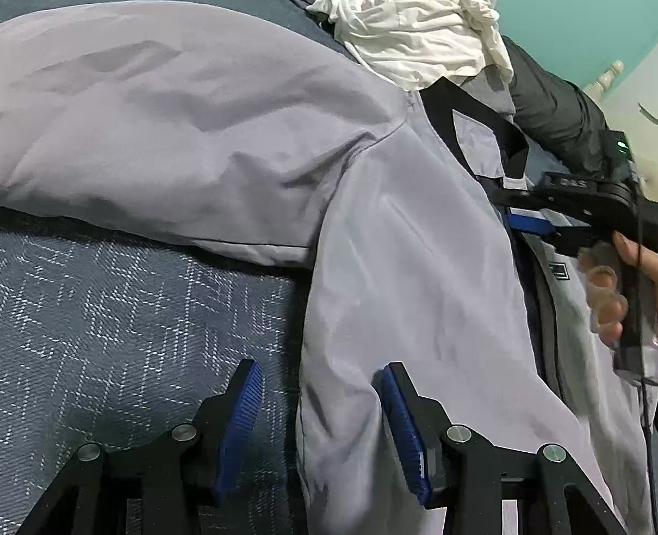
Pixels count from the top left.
which farther point (179, 159) or point (352, 508) - Point (179, 159)
which farther the bed at (47, 333) or point (494, 83) - Point (494, 83)
which farther point (562, 96) or point (177, 276) - Point (562, 96)
distance from camera to point (198, 189) - 11.2 centimeters
